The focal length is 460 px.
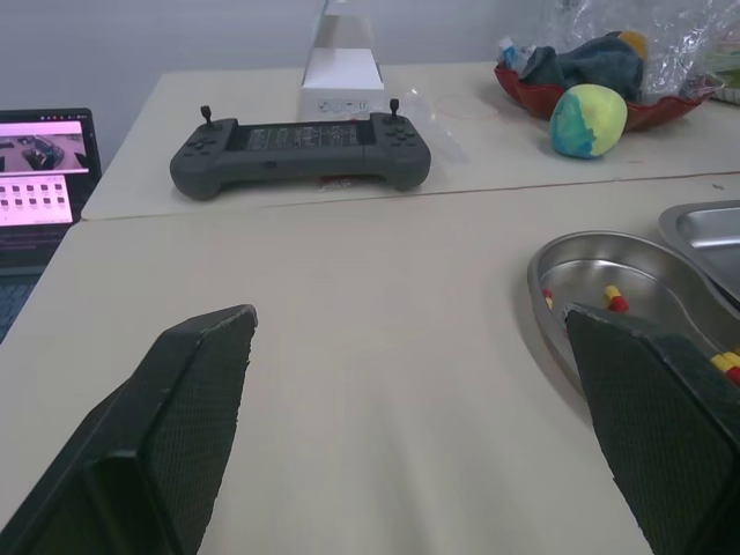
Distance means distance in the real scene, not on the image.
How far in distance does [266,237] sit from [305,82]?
0.192 meters

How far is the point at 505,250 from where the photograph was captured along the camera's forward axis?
1.075 ft

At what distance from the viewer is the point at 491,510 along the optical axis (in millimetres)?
185

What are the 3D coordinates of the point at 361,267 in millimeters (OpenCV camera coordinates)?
(-8, -7, 312)

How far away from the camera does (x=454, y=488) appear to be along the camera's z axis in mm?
192

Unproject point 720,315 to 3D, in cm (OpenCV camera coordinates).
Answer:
(19.8, 2.1, 25.5)

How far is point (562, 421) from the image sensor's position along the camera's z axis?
21.7cm

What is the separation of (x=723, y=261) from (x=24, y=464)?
437 millimetres

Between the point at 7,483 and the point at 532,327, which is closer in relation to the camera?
the point at 7,483

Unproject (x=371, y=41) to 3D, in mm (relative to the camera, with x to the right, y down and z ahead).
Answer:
(-1, -264, 501)

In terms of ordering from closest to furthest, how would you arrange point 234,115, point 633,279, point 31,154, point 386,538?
point 386,538 < point 633,279 < point 234,115 < point 31,154

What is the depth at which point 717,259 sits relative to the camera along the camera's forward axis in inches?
12.83

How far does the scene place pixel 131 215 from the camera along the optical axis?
0.366 meters

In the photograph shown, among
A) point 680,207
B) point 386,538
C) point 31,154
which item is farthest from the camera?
point 31,154

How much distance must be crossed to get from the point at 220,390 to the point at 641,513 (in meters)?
0.073

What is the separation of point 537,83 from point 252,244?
363 millimetres

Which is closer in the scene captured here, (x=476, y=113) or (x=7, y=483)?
(x=7, y=483)

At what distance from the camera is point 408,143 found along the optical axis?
14.83 inches

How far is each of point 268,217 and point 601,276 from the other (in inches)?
9.84

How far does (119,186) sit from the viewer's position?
1.329ft

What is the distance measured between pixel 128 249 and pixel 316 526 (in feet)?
0.816

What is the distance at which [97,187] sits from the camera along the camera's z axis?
1.326ft

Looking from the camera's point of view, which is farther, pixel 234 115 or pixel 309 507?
pixel 234 115
